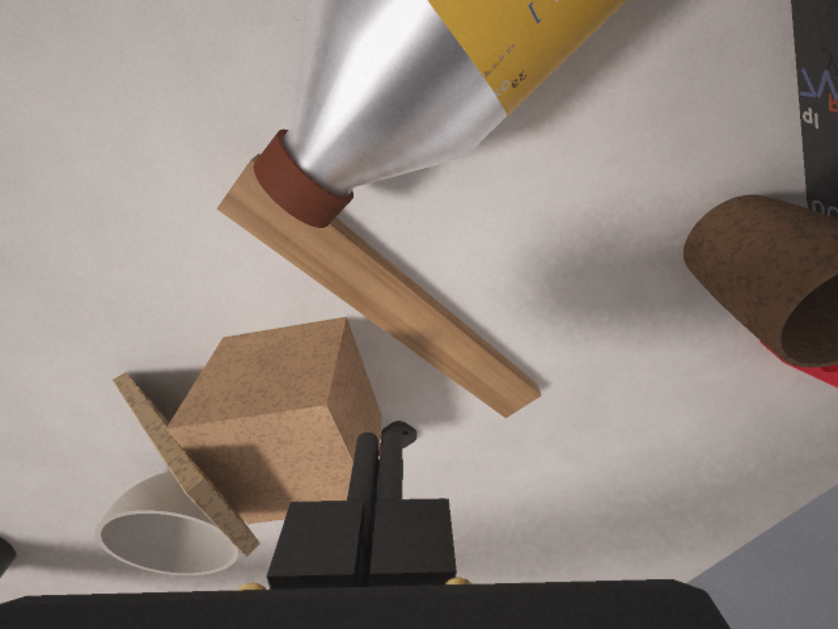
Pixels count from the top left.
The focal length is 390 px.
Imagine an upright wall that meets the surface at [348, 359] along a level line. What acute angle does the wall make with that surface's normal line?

around 90 deg

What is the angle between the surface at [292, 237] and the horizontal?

around 0 deg

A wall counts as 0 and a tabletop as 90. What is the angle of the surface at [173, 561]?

around 4 deg

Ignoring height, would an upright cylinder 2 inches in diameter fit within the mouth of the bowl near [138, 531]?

yes

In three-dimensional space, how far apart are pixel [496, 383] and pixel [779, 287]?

around 5 inches

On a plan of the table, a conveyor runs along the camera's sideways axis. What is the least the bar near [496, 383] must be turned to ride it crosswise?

around 44 deg

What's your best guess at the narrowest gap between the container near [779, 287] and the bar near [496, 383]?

around 4 inches

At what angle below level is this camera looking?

around 55 deg

